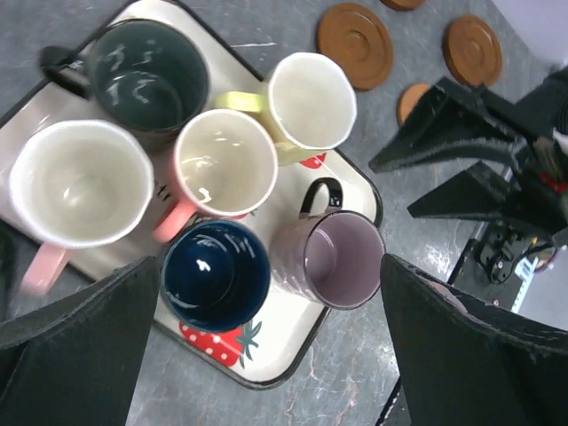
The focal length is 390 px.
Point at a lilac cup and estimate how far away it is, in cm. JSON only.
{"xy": [327, 250], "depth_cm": 41.9}
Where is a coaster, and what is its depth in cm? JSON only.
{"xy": [353, 40], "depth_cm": 47.4}
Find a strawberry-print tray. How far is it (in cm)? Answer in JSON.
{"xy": [256, 352], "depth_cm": 39.6}
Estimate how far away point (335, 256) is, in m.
0.417
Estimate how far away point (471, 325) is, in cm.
8.1
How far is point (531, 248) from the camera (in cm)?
57.1
